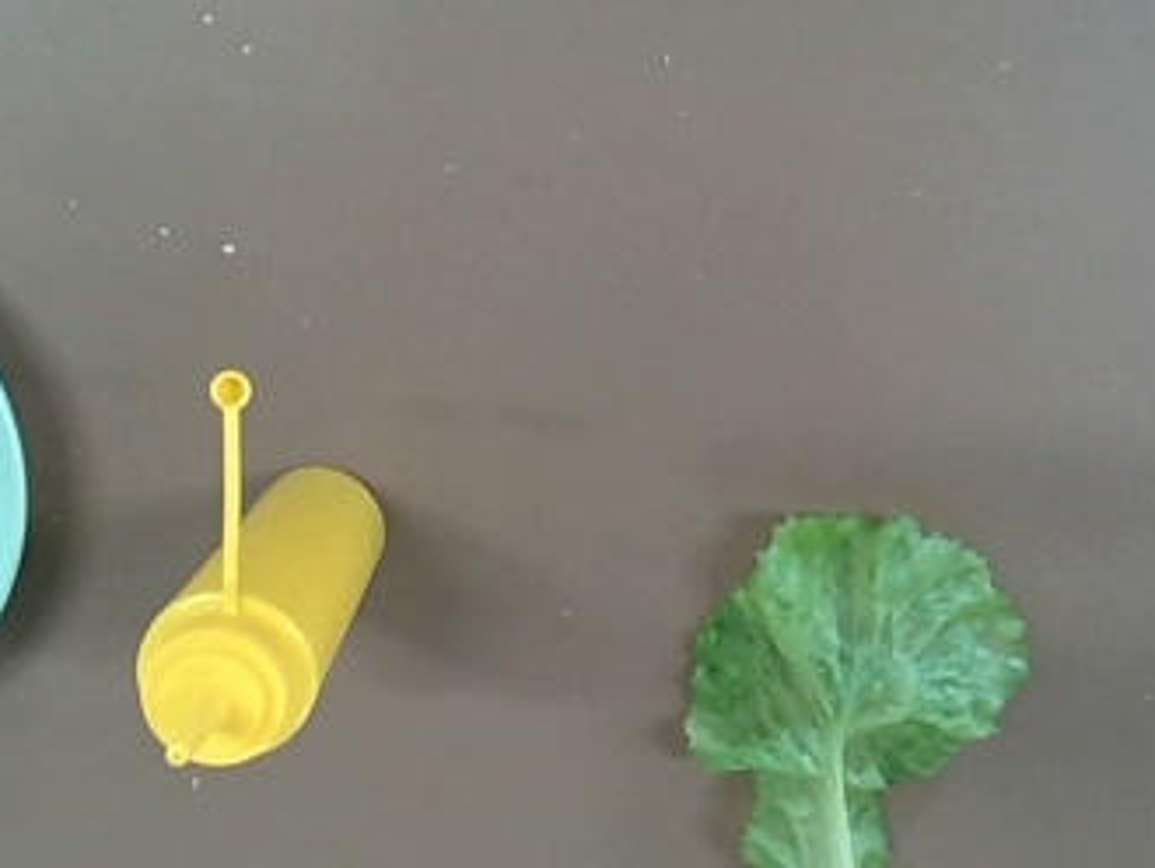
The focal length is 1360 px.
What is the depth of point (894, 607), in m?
0.483
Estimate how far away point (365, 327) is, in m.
0.476
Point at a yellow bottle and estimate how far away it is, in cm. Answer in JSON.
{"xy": [232, 663], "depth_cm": 34.2}
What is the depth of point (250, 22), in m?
0.454
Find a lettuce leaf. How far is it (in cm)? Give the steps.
Location: (862, 656)
Endpoints: (748, 858), (928, 538)
Size in the image = sqrt((928 - 748)**2 + (858 - 538)**2) = 367 px
Actual size ~ 13.5 cm
Distance = focal length * actual size / size in the image = 1360 * 13.5 / 367 = 50.0 cm
